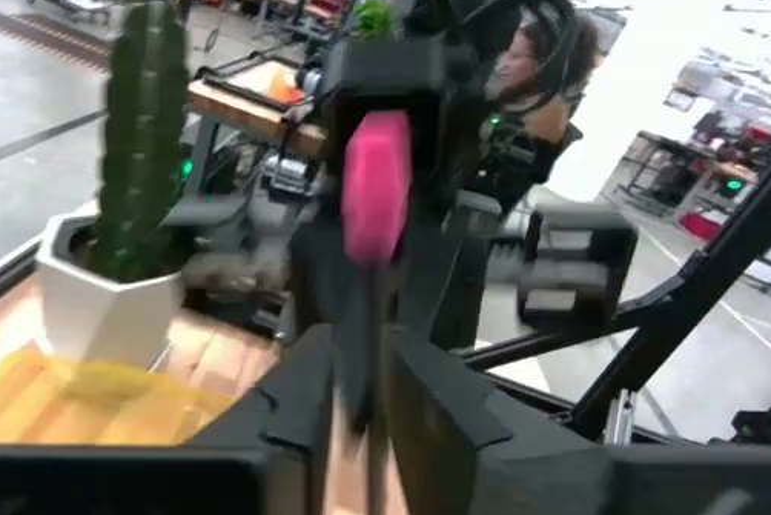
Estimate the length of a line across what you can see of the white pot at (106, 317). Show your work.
Physical size ≈ 12.1 cm
Edge pixels: (39, 280), (182, 300)
Size in the image = √((182 - 39)² + (300 - 280)²) = 144 px
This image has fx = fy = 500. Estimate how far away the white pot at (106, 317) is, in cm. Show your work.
Distance = focal length × physical size / size in the image = 500 × 12.1 / 144 = 42.0 cm
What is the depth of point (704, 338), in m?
3.49
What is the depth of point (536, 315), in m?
0.21
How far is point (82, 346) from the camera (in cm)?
44.9
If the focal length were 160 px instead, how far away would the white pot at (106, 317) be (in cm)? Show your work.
Distance = focal length × physical size / size in the image = 160 × 12.1 / 144 = 13.4 cm
